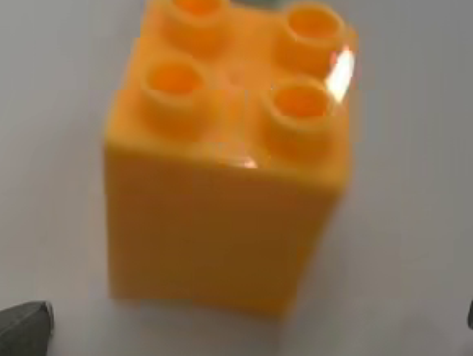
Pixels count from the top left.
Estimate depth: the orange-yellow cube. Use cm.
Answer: Roughly 7.9cm
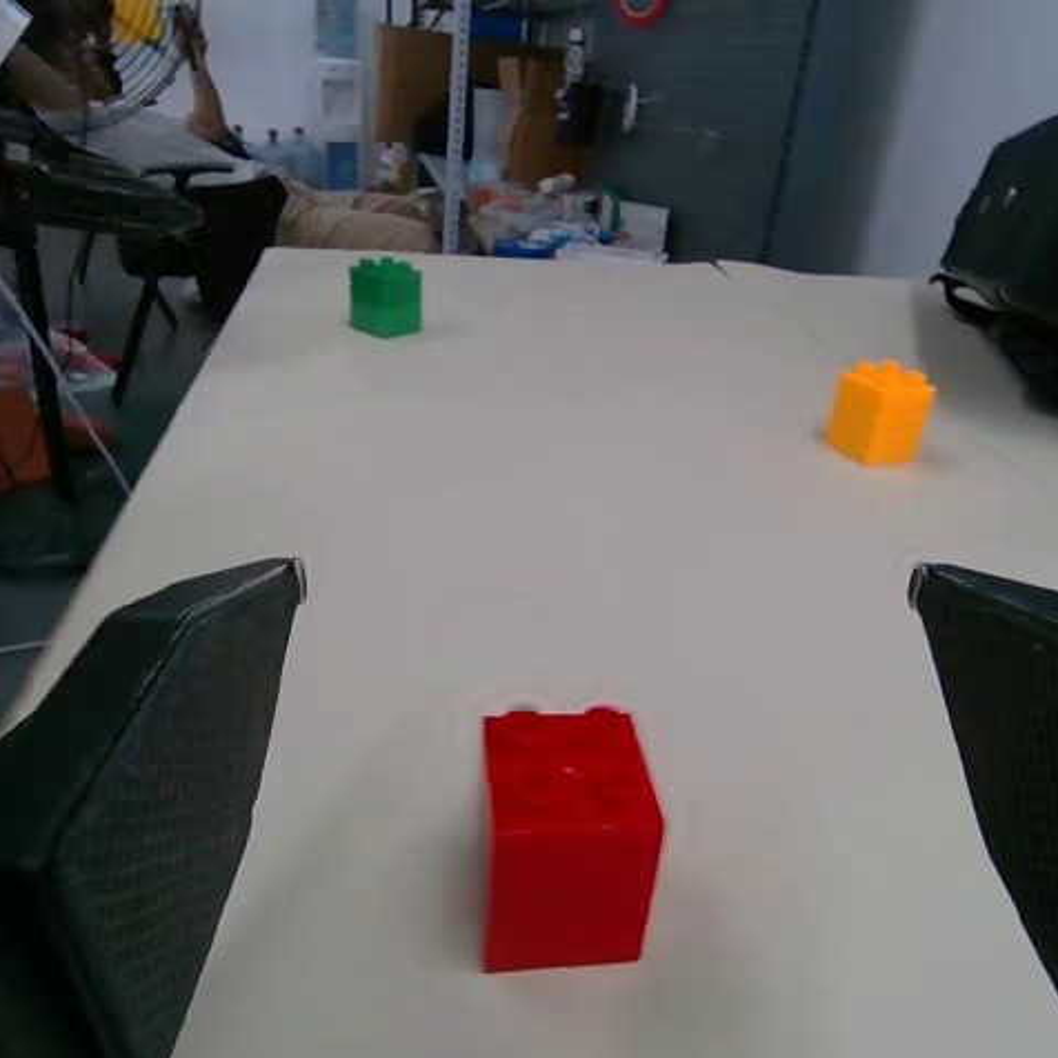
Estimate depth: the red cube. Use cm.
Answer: Roughly 15.7cm
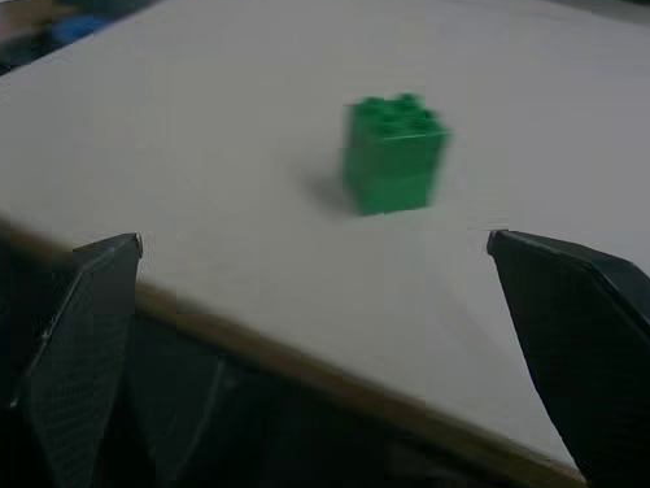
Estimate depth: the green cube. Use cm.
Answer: Roughly 19.2cm
